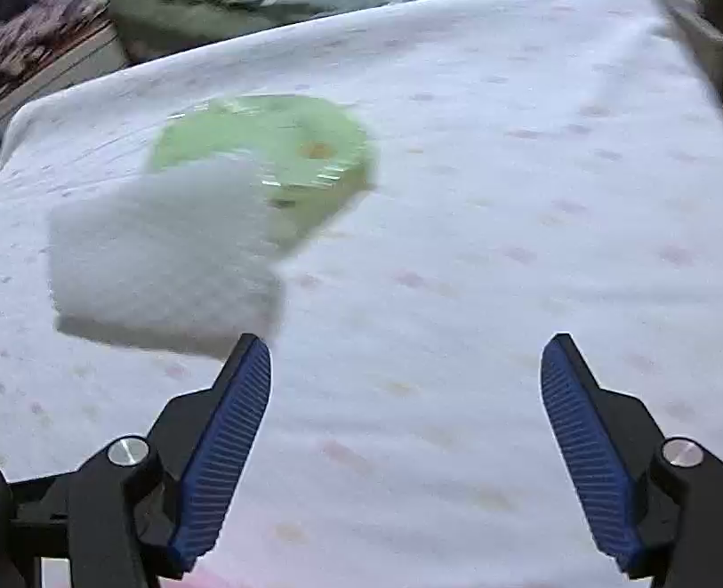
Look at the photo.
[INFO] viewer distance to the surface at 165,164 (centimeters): 31.6
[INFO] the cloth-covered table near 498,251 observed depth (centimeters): 24.2
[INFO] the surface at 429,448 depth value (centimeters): 19.5
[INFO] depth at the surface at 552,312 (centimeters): 21.5
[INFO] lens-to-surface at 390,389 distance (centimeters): 21.5
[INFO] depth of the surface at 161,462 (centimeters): 8.1
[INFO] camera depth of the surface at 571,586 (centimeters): 14.9
